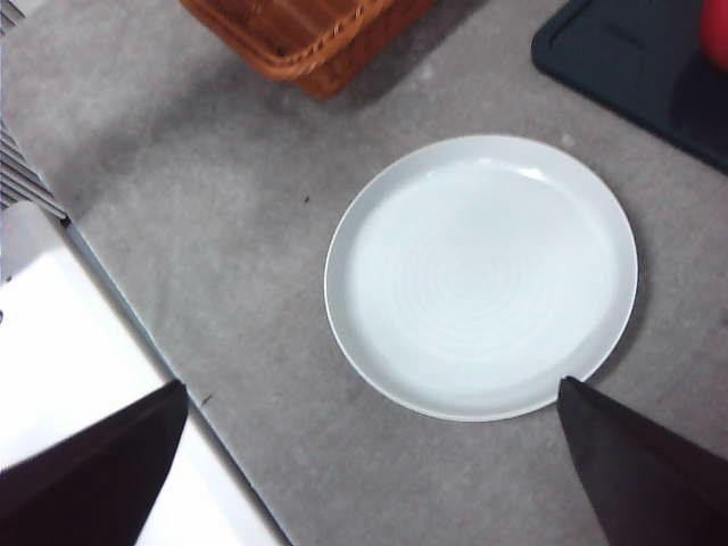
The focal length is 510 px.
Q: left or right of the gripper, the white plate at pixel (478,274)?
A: right
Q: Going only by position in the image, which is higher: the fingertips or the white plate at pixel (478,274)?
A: the white plate at pixel (478,274)
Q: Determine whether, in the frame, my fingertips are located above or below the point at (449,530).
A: above
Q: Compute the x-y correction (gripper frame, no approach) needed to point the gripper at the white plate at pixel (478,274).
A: right 6.6 cm, down 4.7 cm
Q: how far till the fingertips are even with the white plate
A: about 19.6 cm
